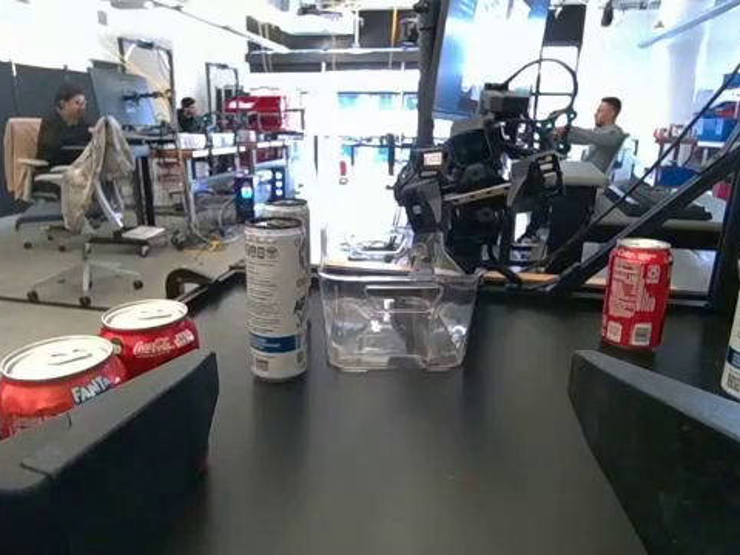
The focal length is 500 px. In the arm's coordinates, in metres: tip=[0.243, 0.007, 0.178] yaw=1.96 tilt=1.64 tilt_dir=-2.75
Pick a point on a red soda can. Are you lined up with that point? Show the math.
Red soda can: pixel (148, 326)
Spot straight below the gripper: below the picture
Gap right in the picture ≈ -0.149 m
Gap up in the picture ≈ 0.201 m
Picture right, in the arm's axes = (cos(yaw), sin(yaw)) = (cos(1.96), sin(1.96)) = (-0.379, 0.925)
Picture up, in the arm's axes = (-sin(yaw), cos(yaw)) = (-0.925, -0.379)
Move = gap right × picture right + gap up × picture up = -0.149 × (-0.379, 0.925) + 0.201 × (-0.925, -0.379) = (-0.129, -0.214) m
New position = tip + move = (0.243, 0.007) + (-0.129, -0.214) = (0.114, -0.207) m
Distance to move = √((-0.129)² + (-0.214)²) = 0.250 m
Lined up (within 0.02 m)? 0.250 ≥ 0.02, so no
